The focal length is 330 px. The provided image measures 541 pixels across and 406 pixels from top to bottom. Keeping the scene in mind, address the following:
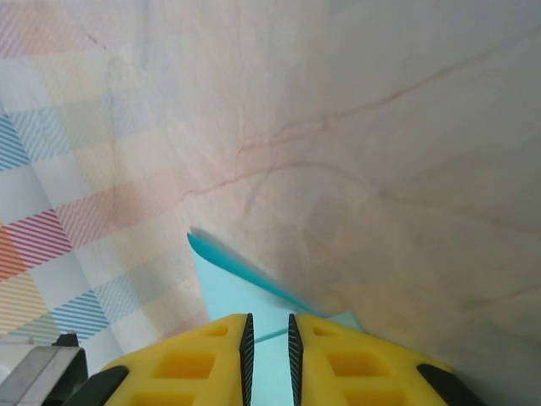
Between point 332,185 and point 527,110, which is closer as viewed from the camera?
point 527,110

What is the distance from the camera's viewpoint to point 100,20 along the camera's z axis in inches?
4.73

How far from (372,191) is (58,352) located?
6.83 inches

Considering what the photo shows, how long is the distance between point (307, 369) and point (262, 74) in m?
0.059

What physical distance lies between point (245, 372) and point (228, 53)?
0.073 meters

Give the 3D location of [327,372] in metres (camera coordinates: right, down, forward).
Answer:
(0.010, 0.031, 0.060)

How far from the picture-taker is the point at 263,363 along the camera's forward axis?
125mm

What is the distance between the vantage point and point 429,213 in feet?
0.178

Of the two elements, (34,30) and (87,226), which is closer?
(34,30)

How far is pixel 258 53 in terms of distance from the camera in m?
0.068

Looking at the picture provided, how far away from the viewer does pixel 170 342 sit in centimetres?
7.1

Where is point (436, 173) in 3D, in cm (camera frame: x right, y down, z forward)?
(2.5, -0.4, 5.1)

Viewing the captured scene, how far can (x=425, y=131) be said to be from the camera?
4.9 cm

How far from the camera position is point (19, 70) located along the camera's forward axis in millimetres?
283

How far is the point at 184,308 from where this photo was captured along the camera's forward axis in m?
0.186

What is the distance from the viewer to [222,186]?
0.329 ft

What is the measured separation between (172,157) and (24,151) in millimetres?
595

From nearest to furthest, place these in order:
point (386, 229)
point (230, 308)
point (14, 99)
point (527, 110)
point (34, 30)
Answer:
point (527, 110), point (386, 229), point (230, 308), point (34, 30), point (14, 99)

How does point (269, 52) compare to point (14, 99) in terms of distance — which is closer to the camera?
point (269, 52)

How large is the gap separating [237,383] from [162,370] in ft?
0.050

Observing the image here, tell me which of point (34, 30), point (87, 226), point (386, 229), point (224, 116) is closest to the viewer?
point (386, 229)

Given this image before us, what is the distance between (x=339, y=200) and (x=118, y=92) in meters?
0.110

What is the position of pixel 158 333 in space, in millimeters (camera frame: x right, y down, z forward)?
(-93, 108, 274)
